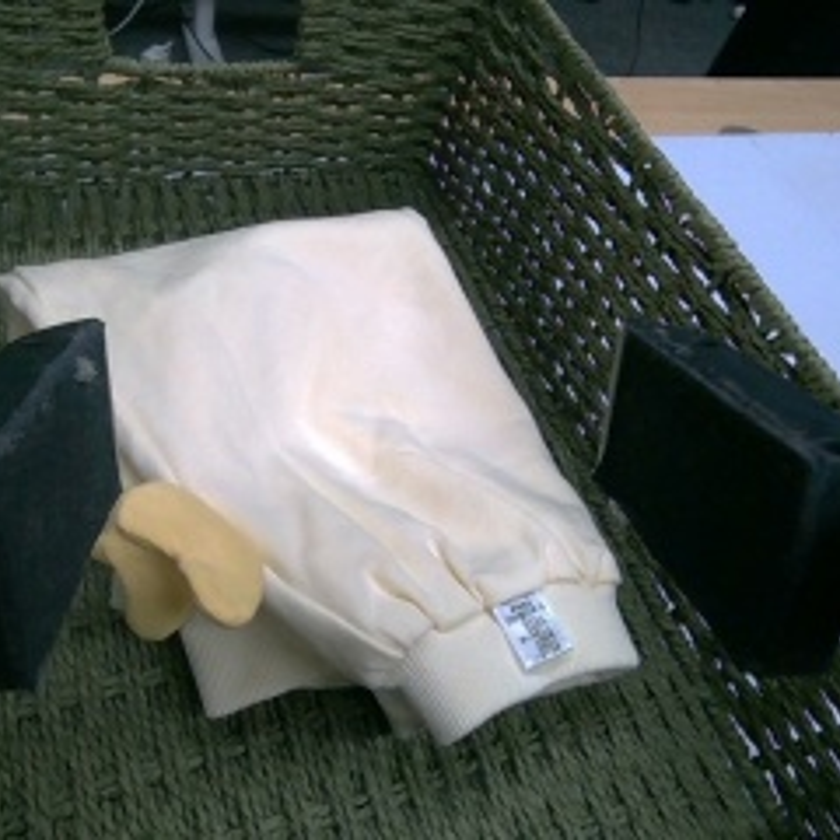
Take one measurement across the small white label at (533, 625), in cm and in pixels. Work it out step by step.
Actual size ~ 1.9 cm
Edges: (518, 595), (548, 655)
Size in the image = sqrt((548 - 518)**2 + (655 - 595)**2) = 67 px
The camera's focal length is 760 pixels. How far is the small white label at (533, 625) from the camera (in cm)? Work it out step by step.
Depth = focal length * actual size / size in the image = 760 * 1.9 / 67 = 21.6 cm
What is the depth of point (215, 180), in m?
0.38
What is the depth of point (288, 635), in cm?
22.9
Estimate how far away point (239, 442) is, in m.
0.24
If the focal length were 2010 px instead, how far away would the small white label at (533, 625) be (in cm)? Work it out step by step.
Depth = focal length * actual size / size in the image = 2010 * 1.9 / 67 = 57.0 cm
